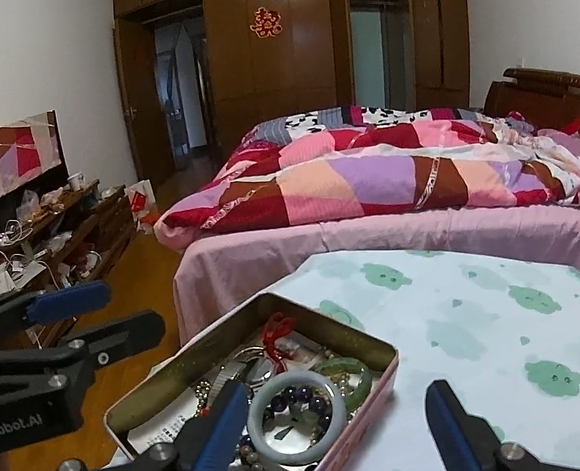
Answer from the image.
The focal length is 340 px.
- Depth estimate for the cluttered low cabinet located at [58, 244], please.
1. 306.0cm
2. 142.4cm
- 2
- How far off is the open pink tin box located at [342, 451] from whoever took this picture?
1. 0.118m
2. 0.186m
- 2
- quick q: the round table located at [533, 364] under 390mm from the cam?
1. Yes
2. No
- 1
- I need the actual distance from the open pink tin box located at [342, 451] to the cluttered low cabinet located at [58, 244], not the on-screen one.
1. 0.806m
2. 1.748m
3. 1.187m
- 2
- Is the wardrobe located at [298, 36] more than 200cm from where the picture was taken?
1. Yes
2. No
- 1
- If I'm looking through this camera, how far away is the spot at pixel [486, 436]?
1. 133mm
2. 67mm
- 2
